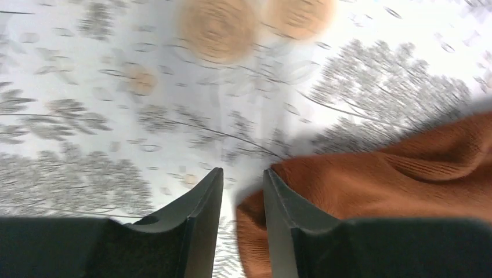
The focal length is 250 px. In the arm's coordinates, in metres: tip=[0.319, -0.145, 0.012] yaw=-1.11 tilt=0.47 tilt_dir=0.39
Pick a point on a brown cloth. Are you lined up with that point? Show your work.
Brown cloth: at (422, 178)
Where the gripper would land: (242, 167)
Error right in the picture: about 0.109 m
Error up in the picture: about -0.003 m
Picture right, in the arm's axes = (cos(yaw), sin(yaw)) = (cos(-1.11), sin(-1.11)) = (0.445, -0.896)
Picture up, in the arm's axes = (-sin(yaw), cos(yaw)) = (0.896, 0.445)
Move = error right * picture right + error up * picture up = 0.109 * (0.445, -0.896) + (-0.003) * (0.896, 0.445) = (0.046, -0.099) m
Target = tip + move = (0.319, -0.145) + (0.046, -0.099) = (0.365, -0.244) m
Length of the move = sqrt(0.046^2 + (-0.099)^2) = 0.109 m
Lined up (within 0.02 m)? 0.109 >= 0.02, so no
